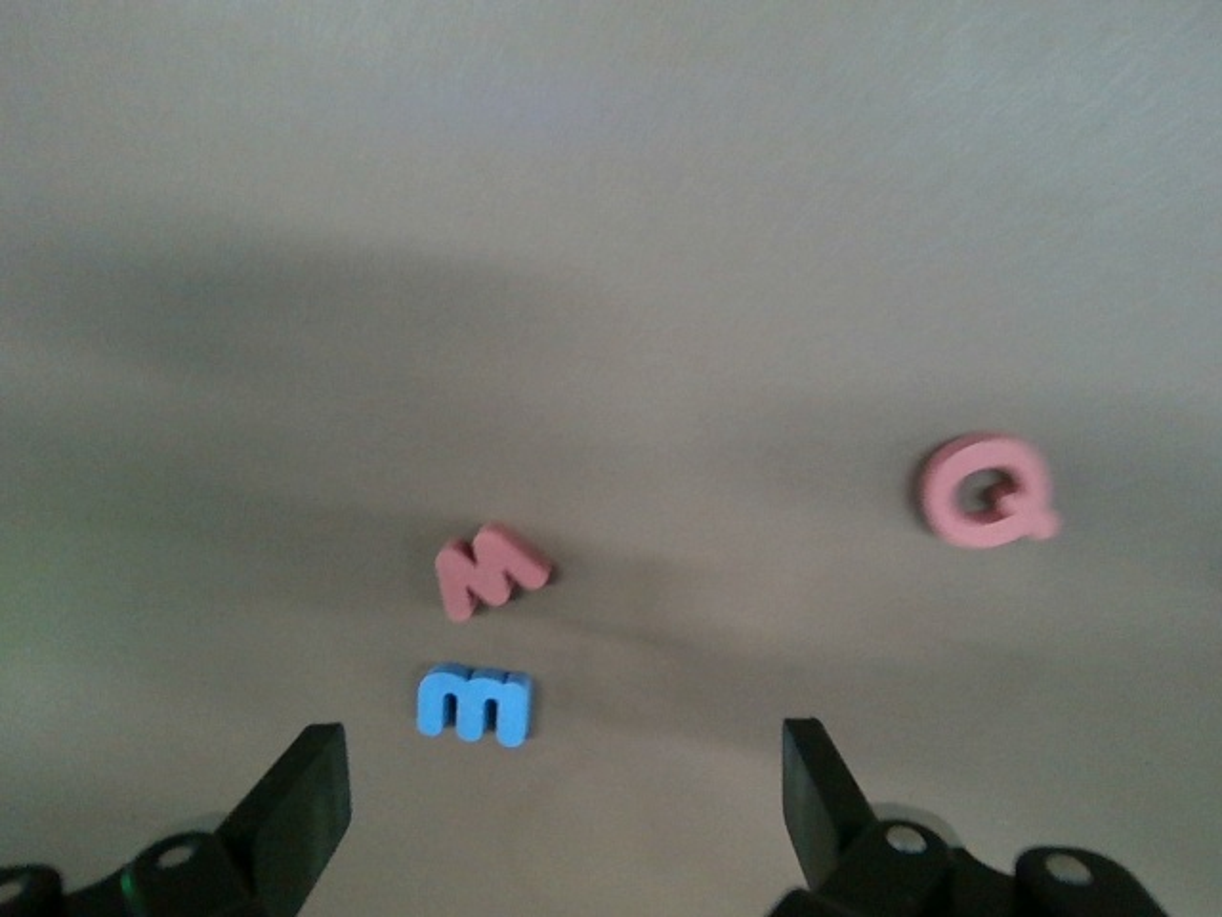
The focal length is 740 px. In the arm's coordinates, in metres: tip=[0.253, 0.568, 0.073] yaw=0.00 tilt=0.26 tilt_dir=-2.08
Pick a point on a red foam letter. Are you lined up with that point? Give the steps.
Red foam letter: at (491, 570)
Where the gripper would land: (608, 570)
Offset right in the picture ≈ -0.035 m
Offset up in the picture ≈ 0.003 m
Picture right, in the arm's axes = (cos(yaw), sin(yaw)) = (cos(0.00), sin(0.00)) = (1.000, 0.000)
Picture up, in the arm's axes = (-sin(yaw), cos(yaw)) = (0.000, 1.000)
Move = offset right × picture right + offset up × picture up = -0.035 × (1.000, 0.000) + 0.003 × (0.000, 1.000) = (-0.035, 0.003) m
New position = tip + move = (0.253, 0.568) + (-0.035, 0.003) = (0.218, 0.571) m
Distance to move = √((-0.035)² + 0.003²) = 0.035 m
Lined up (within 0.02 m)? 0.035 ≥ 0.02, so no
